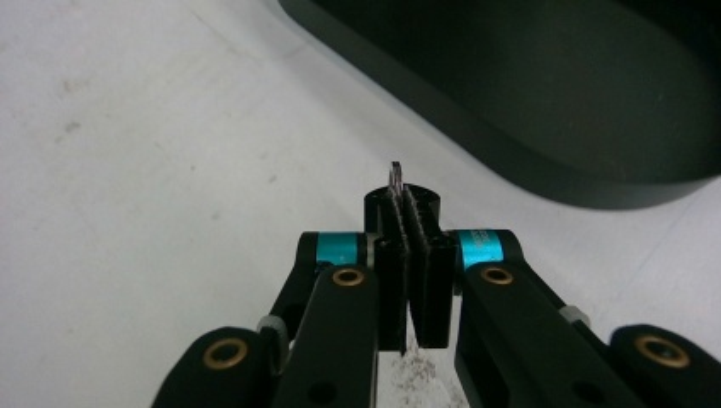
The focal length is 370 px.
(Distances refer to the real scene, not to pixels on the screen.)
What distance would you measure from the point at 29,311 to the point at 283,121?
15.0 cm

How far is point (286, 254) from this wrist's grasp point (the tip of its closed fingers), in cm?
7.4

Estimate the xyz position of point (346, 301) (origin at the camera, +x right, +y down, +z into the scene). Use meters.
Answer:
(-0.002, 0.017, 0.065)

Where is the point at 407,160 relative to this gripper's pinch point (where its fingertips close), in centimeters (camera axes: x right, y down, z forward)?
(1.4, -3.0, 7.1)

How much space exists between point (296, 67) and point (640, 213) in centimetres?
18.8

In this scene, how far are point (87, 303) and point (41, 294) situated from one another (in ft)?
0.082

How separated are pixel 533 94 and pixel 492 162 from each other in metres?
0.051

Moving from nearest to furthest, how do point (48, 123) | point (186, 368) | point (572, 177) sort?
point (186, 368), point (572, 177), point (48, 123)

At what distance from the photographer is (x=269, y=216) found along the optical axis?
0.179 metres

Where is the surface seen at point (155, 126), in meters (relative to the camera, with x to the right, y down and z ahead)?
(-0.115, -0.044, 0.206)

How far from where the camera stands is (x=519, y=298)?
65mm

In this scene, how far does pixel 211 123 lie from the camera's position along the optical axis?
7.99 inches

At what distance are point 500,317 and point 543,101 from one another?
0.535 feet

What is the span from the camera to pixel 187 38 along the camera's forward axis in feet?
0.755

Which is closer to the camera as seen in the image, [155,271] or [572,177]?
[572,177]

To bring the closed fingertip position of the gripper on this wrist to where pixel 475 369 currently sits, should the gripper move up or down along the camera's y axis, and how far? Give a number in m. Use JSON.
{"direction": "down", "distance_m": 0.023}

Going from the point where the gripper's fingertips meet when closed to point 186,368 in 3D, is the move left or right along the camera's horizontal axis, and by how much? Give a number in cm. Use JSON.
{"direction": "left", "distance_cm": 3.4}

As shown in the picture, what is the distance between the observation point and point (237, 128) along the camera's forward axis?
20.0cm

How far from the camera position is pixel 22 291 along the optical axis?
0.175 metres

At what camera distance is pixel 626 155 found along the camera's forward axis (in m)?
0.172

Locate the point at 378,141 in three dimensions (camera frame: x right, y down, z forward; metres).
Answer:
(0.009, -0.032, 0.189)

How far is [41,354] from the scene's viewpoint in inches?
6.44

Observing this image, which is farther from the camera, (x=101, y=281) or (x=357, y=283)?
(x=101, y=281)

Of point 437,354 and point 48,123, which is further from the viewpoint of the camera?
point 48,123

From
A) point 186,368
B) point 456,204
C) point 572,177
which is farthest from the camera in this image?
point 456,204

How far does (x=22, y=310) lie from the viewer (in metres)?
0.172

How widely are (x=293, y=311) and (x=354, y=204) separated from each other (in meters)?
0.104
